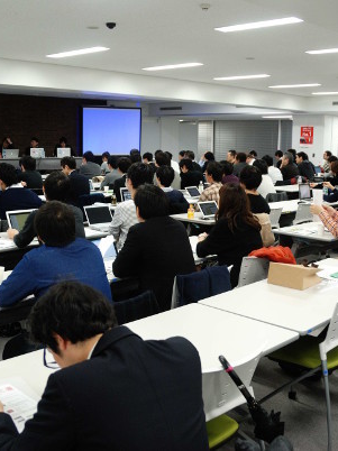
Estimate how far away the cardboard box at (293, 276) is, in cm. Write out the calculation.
Opposite edges: (267, 272), (320, 280)
Physical size ≈ 35.5 cm
Size in the image = √((320 - 267)² + (280 - 272)²) = 54 px
Focal length ≈ 540 px
Distance = focal length · physical size / size in the image = 540 · 35.5 / 54 = 355.0 cm
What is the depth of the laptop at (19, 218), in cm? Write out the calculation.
Opposite edges: (6, 212), (37, 208)
Physical size ≈ 29.1 cm
Size in the image = √((37 - 6)² + (212 - 208)²) = 31 px
Distance = focal length · physical size / size in the image = 540 · 29.1 / 31 = 506.9 cm
